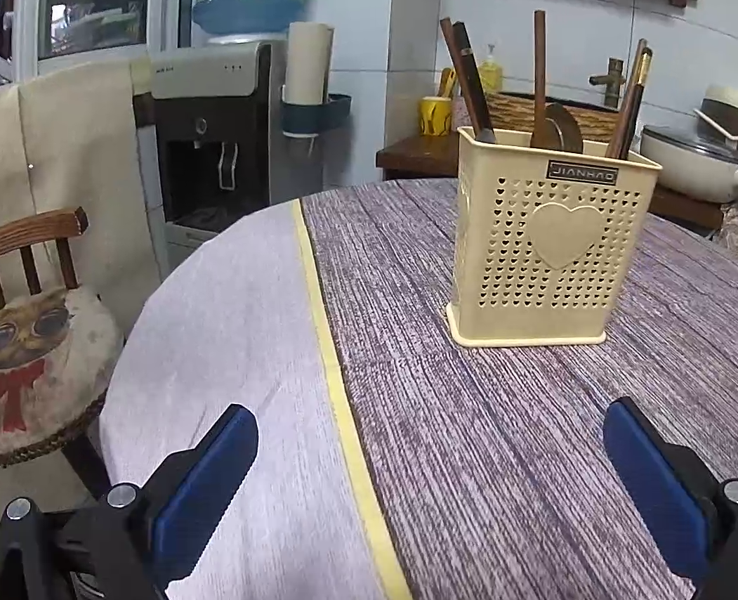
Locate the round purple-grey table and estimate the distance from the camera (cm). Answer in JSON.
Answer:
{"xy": [532, 477], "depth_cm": 21.7}

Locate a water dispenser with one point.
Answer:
[218,140]

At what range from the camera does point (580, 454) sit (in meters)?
0.23

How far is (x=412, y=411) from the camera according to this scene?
10.48 inches

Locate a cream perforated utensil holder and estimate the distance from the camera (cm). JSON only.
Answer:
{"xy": [550, 259], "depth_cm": 28.0}

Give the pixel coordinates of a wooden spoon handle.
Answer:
(539, 76)

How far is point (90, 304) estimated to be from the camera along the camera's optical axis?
567 mm

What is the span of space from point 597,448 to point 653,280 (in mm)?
283

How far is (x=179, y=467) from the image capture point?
0.272 ft

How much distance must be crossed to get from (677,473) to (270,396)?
9.74 inches

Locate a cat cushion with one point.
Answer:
[28,364]

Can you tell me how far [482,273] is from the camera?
29.0 cm

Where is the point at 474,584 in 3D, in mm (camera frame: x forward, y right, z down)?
(165, 44, 133)

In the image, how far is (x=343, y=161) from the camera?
3.407 ft

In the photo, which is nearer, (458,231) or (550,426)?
(550,426)

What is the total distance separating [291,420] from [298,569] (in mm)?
100

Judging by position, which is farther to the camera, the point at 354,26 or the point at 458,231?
the point at 354,26

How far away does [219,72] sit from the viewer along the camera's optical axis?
725 mm

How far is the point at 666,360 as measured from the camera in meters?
0.29

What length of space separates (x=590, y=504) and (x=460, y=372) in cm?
13.2

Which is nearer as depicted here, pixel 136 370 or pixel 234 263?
pixel 136 370

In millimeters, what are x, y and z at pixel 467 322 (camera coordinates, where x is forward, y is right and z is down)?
(316, 73, 17)
